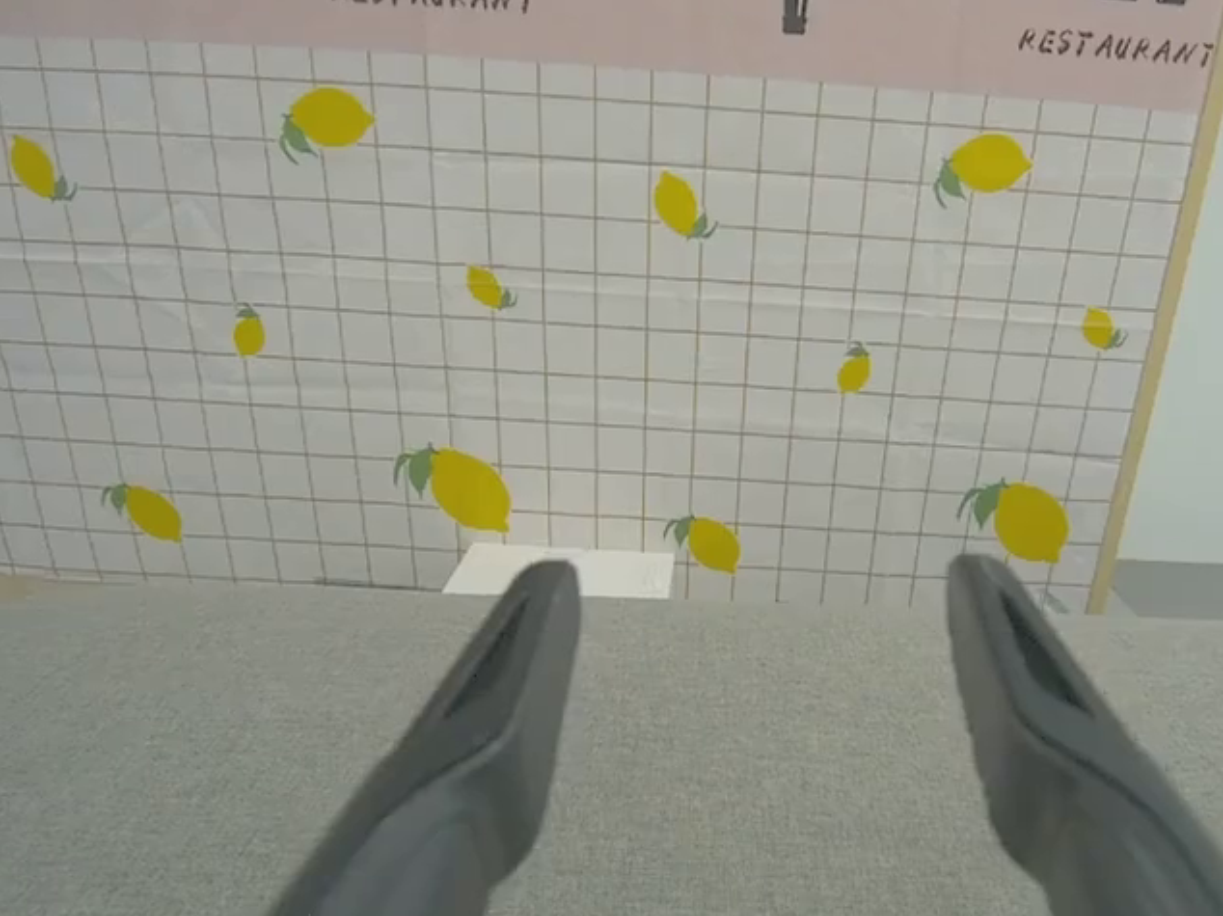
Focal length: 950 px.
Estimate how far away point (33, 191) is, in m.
0.888
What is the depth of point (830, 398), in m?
0.969
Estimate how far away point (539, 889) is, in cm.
31.3
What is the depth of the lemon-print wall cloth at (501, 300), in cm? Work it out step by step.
Actual size ≈ 47.3 cm
Edges: (493, 538), (510, 62)
Apparent size = √((510 - 493)² + (538 - 62)²) = 476 px
Depth = focal length × actual size / apparent size = 950 × 47.3 / 476 = 94.4 cm
